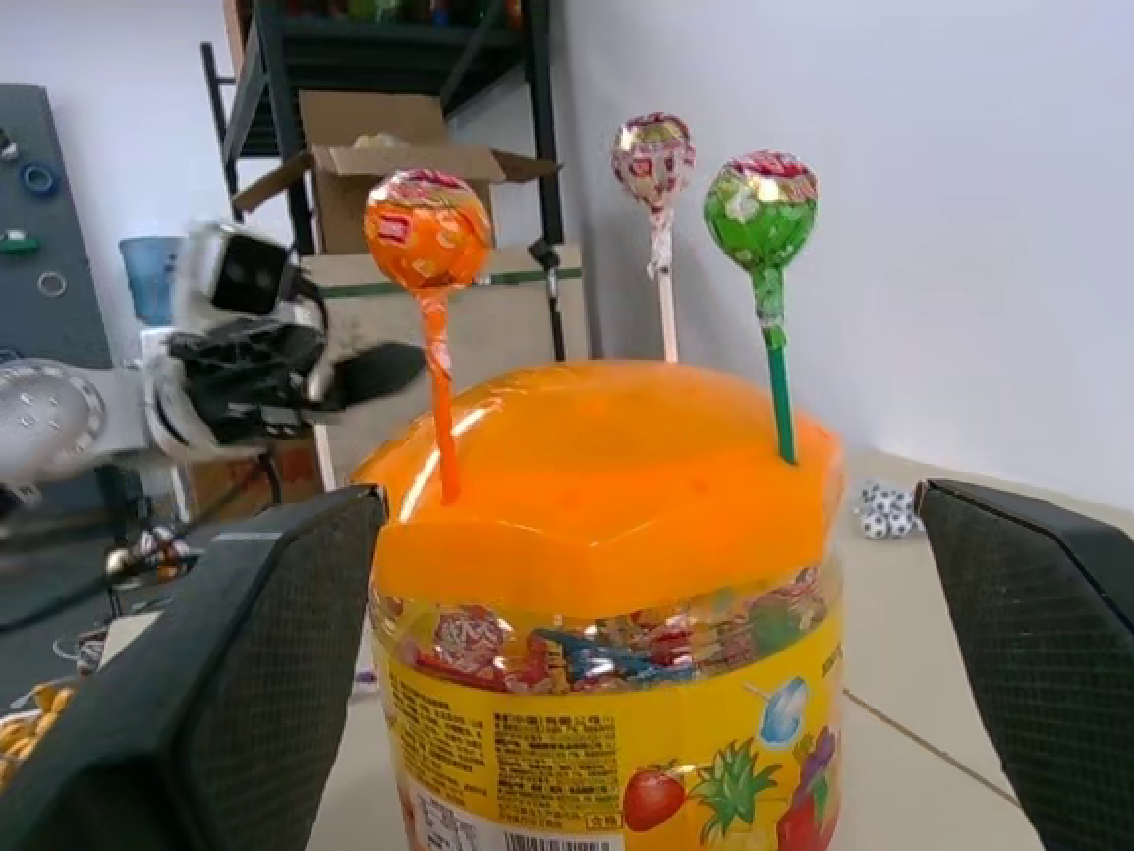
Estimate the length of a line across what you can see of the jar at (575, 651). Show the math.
Actual size ≈ 12.2 cm
Edges: (376, 651), (840, 651)
Size in pixels = 840 - 376 = 464 px
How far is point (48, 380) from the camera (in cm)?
36.5
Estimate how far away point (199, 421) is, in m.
0.375
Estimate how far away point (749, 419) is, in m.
0.197
